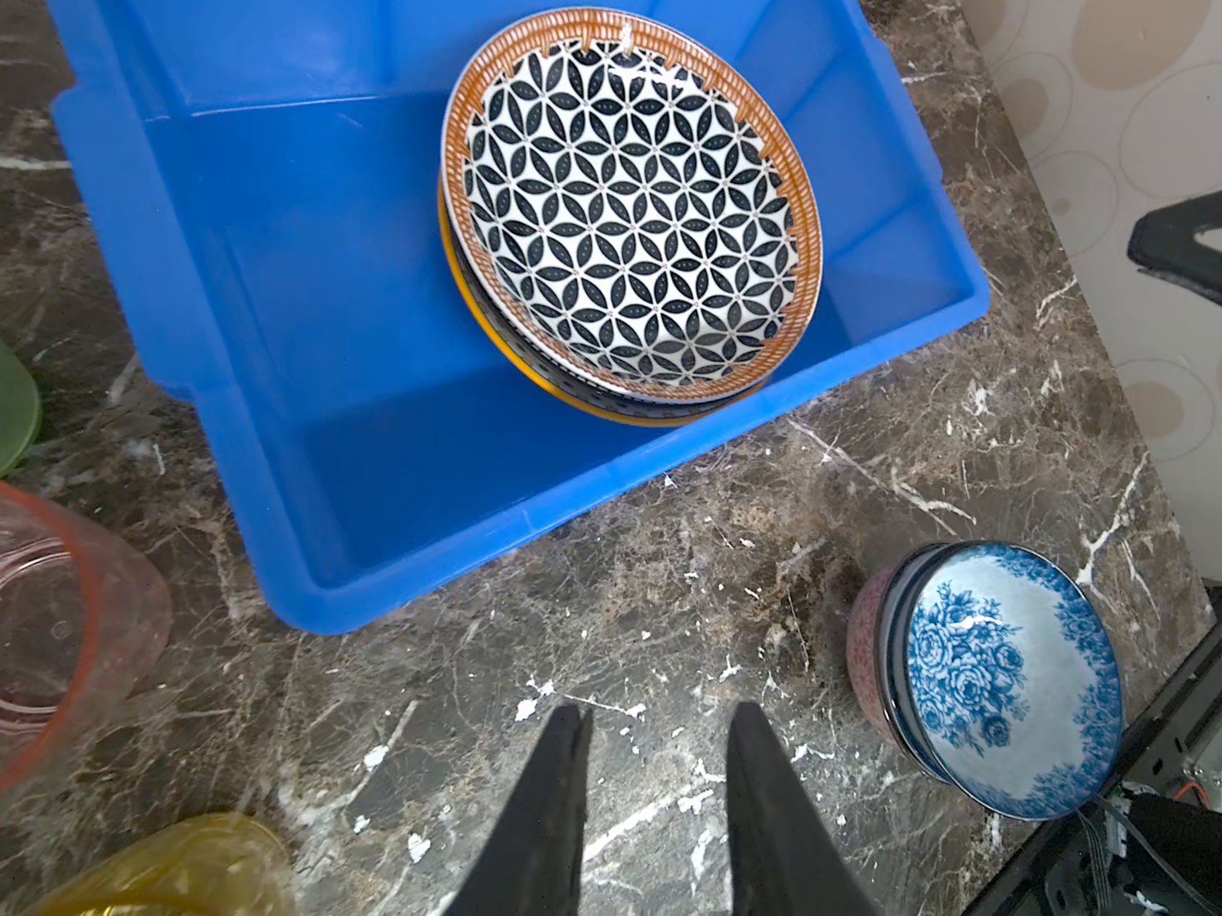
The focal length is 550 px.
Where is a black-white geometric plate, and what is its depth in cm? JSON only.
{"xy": [626, 185], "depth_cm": 30.9}
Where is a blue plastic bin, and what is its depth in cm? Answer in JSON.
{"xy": [266, 60], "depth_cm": 24.5}
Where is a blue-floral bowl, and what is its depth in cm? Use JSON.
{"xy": [1002, 672], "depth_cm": 31.0}
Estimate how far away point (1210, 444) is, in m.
0.543
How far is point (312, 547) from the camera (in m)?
0.172
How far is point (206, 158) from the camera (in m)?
0.250
